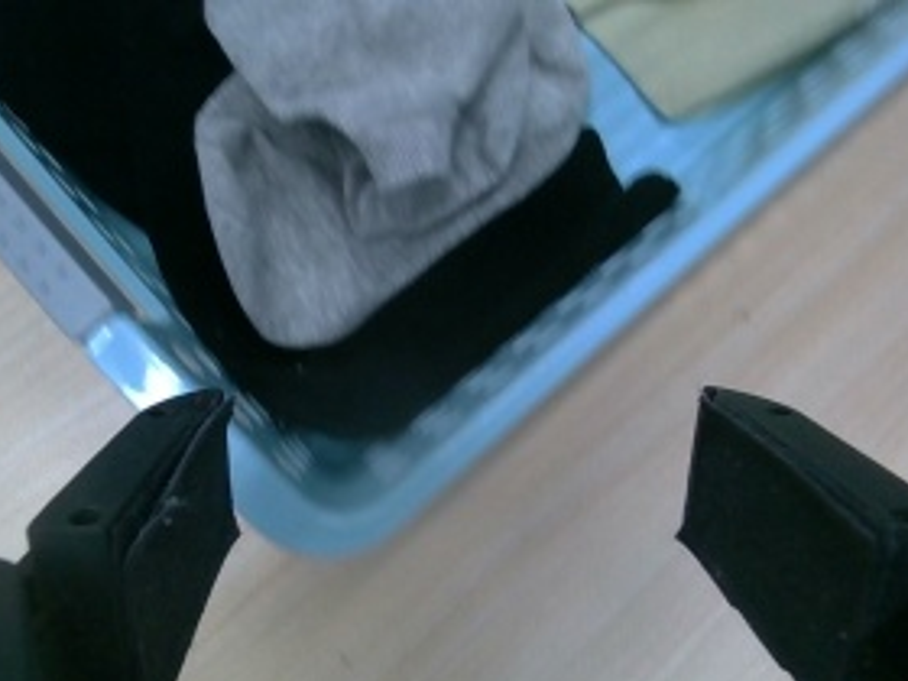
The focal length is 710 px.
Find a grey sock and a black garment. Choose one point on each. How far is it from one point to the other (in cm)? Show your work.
Grey sock: at (400, 173), depth ≈ 19.9 cm
Black garment: at (108, 69), depth ≈ 19.6 cm
Gap across the image ≈ 8.7 cm
Depth gap = 19.9 - 19.6 = 0.3 cm
Total distance = √(gap across the image² + depth gap²) = √(8.7² + 0.3²) = 8.7 cm
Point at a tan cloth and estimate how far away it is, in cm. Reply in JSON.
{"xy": [695, 50], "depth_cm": 22.7}
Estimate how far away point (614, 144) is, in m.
0.232
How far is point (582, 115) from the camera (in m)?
0.220
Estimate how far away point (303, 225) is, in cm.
20.2
